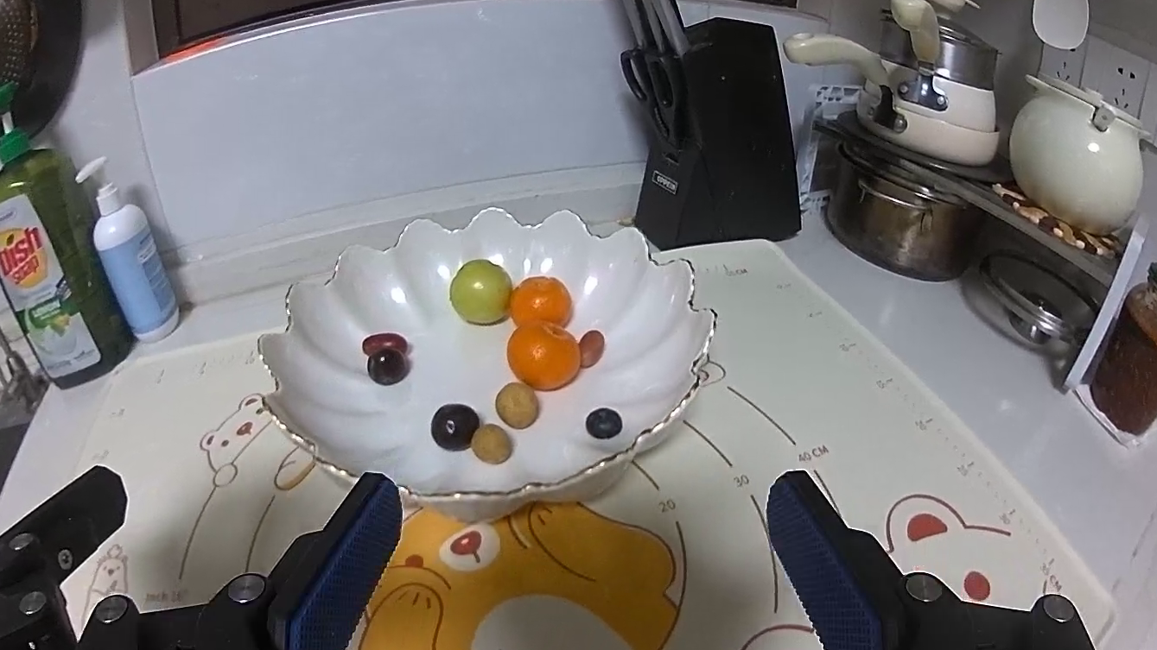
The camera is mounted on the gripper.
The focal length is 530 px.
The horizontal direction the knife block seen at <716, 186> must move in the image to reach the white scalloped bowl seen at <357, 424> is left.
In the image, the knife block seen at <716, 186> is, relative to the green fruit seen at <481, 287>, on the right.
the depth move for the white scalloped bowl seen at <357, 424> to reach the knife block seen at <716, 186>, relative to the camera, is farther
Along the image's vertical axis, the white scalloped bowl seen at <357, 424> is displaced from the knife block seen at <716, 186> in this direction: down.
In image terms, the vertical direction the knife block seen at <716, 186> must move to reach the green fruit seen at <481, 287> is down.
